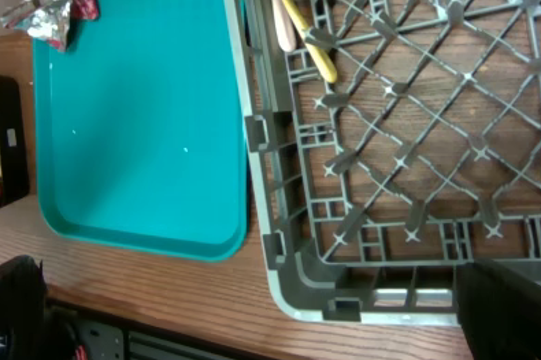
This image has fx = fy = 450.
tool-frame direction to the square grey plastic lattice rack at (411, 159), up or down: down
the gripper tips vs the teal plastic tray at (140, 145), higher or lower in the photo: lower
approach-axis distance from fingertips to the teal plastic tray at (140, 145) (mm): 390
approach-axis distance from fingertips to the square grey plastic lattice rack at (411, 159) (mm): 269
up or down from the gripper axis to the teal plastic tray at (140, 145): down
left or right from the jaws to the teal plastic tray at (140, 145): left
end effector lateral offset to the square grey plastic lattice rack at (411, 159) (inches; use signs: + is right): 5
